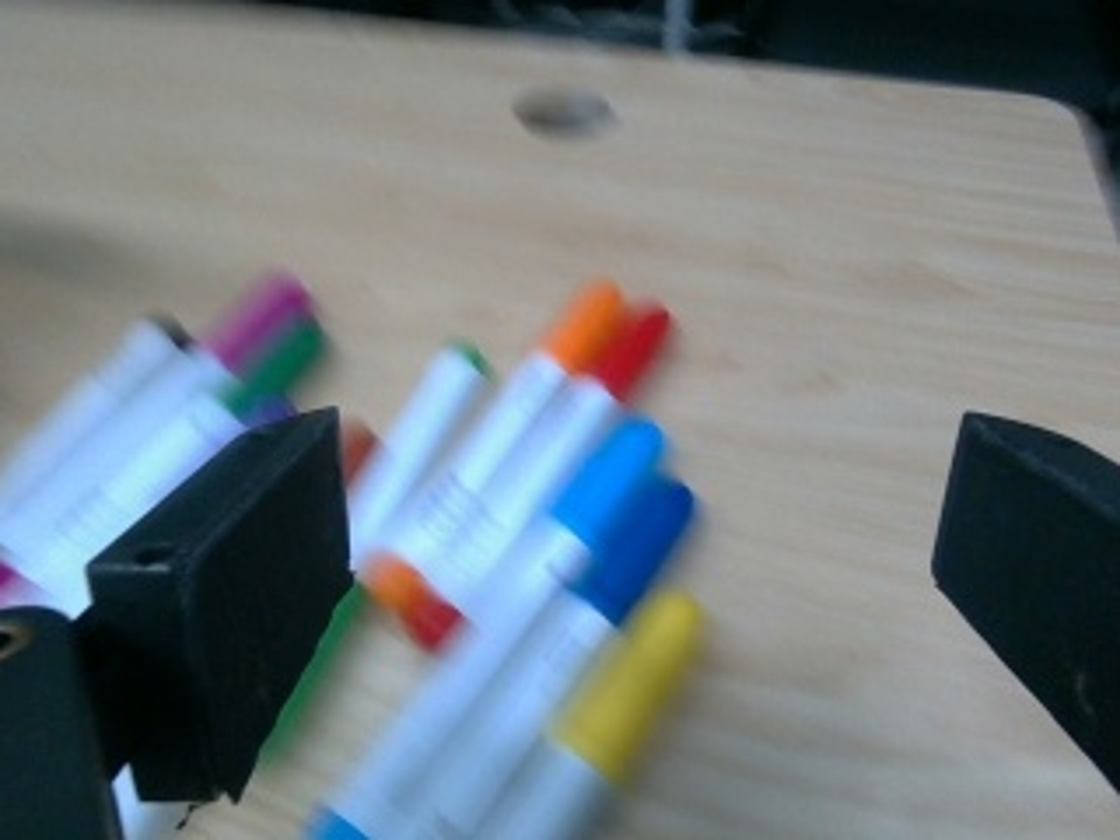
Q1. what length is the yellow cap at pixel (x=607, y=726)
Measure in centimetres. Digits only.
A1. 4.3

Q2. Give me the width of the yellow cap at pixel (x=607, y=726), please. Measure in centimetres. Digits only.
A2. 1.6

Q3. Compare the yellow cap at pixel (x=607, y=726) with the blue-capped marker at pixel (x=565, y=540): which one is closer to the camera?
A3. yellow cap

